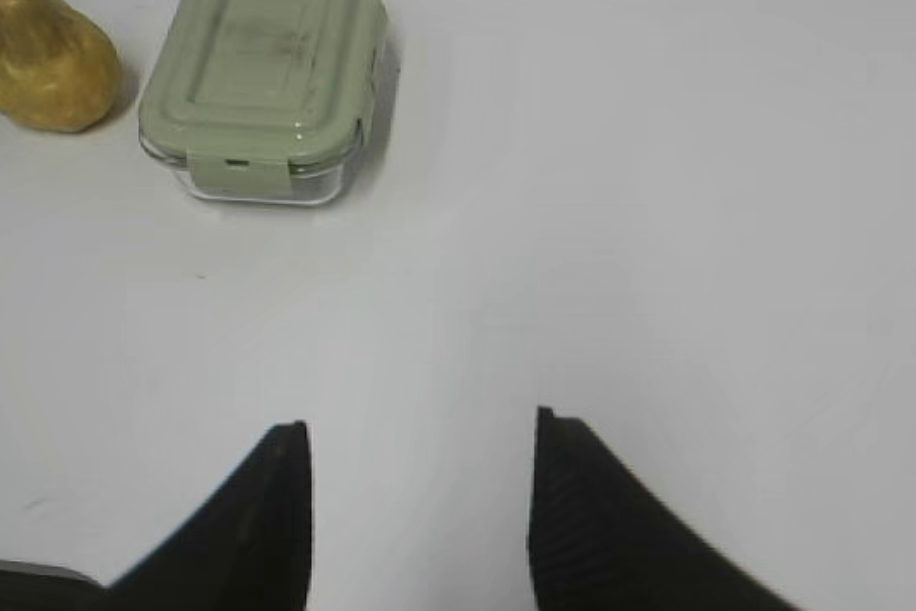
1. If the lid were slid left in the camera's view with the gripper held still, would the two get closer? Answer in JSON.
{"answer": "no"}
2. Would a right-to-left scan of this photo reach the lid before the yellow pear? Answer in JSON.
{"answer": "yes"}
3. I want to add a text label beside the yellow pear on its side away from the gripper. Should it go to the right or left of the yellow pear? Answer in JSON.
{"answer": "left"}
